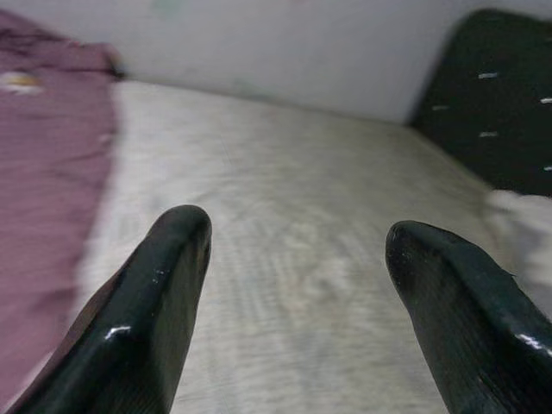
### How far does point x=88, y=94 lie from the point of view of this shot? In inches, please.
36.8 in

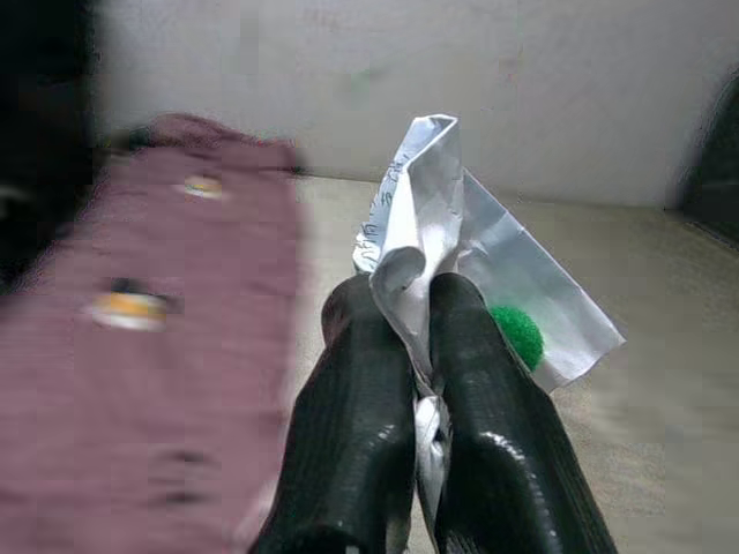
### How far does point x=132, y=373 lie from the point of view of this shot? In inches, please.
22.8 in

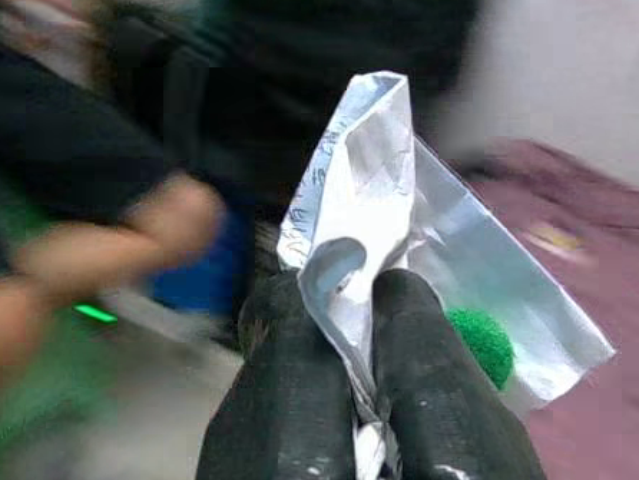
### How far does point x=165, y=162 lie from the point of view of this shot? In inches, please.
35.6 in

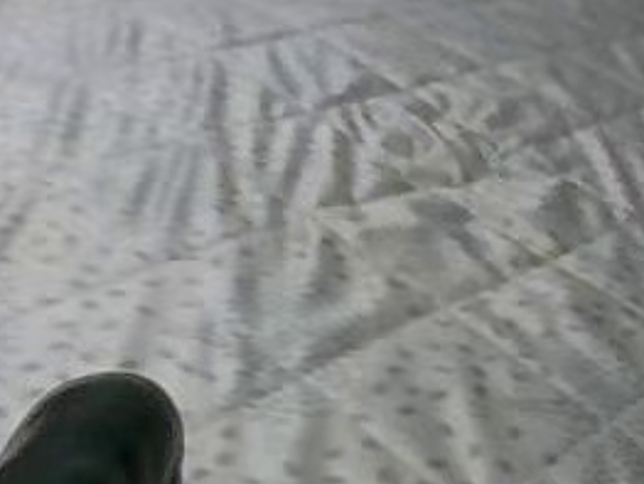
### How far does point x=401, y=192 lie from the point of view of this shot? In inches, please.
22.6 in

